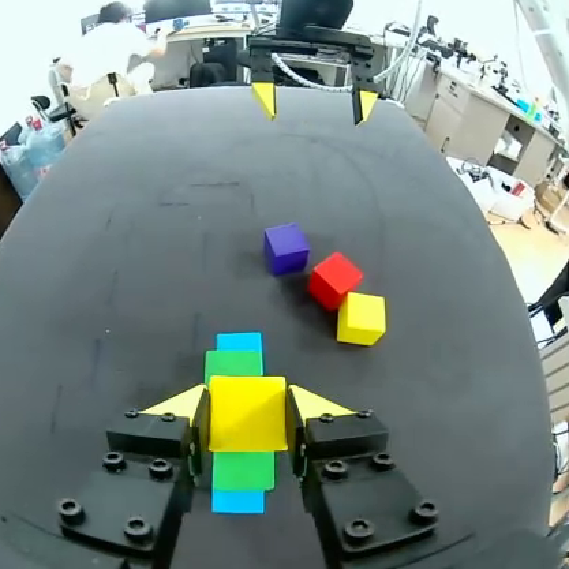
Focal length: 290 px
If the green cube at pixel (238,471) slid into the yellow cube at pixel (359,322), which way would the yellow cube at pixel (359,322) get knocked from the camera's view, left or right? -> right
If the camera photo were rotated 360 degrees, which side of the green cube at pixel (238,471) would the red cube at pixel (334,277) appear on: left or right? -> right
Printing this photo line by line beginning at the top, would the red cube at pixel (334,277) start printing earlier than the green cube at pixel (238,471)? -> yes
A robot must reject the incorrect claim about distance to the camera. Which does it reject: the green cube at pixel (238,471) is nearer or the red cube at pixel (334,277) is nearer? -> the red cube is nearer
